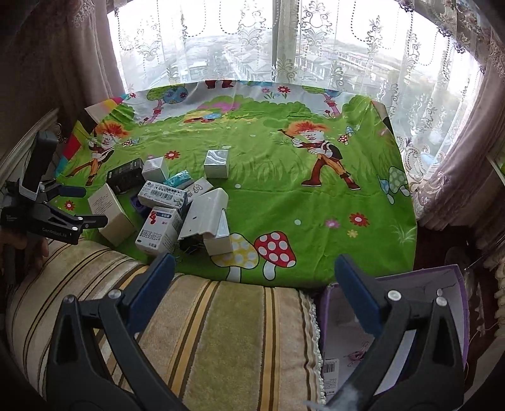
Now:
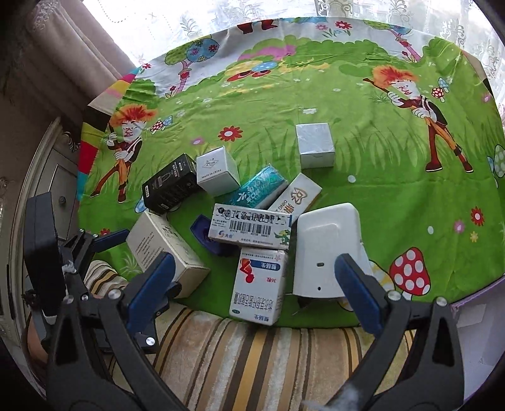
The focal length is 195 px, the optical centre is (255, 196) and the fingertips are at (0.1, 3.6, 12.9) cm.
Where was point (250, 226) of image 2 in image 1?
[161, 193]
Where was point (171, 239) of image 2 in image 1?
[116, 200]
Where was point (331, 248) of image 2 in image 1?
[203, 209]
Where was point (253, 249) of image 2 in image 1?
[160, 207]
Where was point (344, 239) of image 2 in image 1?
[211, 204]
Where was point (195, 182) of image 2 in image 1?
[141, 174]
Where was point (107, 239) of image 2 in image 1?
[71, 188]
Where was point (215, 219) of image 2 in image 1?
[144, 187]
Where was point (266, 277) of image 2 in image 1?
[162, 221]
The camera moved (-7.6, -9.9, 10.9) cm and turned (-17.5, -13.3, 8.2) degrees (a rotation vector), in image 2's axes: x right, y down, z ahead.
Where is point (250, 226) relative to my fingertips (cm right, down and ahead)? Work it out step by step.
Same point in image 1: (161, 193)
Lens distortion: small
With the camera's turn undone = (161, 193) rotated by (17.5, 13.3, -8.2) degrees = (206, 144)
Parallax in y = 144 − 226 = -82 px
Pixels from centre = 144 − 196 = -52 px
Depth = (focal length × move down − pixels from centre × move ahead) / parallax = (195 × (-9.9) − (-52) × 10.9) / (-82) = (-1930.5 − (-566.8)) / (-82) = -1363.7 / (-82) = 16.6 cm
Right of the camera = (x − centre x) × depth / focal length = (250 − 255) × 16.6 / 195 = -0.4 cm
Down from the camera = (y − centre y) × depth / focal length = (226 − 196) × 16.6 / 195 = 2.6 cm
From the fingertips = (right, down, depth) − fingertips = (-0.4, 2.6, 16.6) − (0.1, 3.6, 12.9) = (-0.5, -1.0, 3.7) cm
Would the fingertips close on that exact spot? no
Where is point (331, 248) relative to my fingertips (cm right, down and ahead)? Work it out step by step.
Same point in image 1: (203, 209)
Lens distortion: small
With the camera's turn undone = (203, 209) rotated by (17.5, 13.3, -8.2) degrees = (247, 153)
Parallax in y = 153 − 248 = -95 px
Pixels from centre = 153 − 196 = -43 px
Depth = (focal length × move down − pixels from centre × move ahead) / parallax = (195 × (-9.9) − (-43) × 10.9) / (-95) = (-1930.5 − (-468.7)) / (-95) = -1461.8 / (-95) = 15.4 cm
Right of the camera ≈ 6.6 cm
Down from the camera ≈ 4.5 cm
From the fingertips = (right, down, depth) − fingertips = (6.6, 4.5, 15.4) − (0.1, 3.6, 12.9) = (6.5, 0.9, 2.5) cm
Would the fingertips close on that exact spot? no
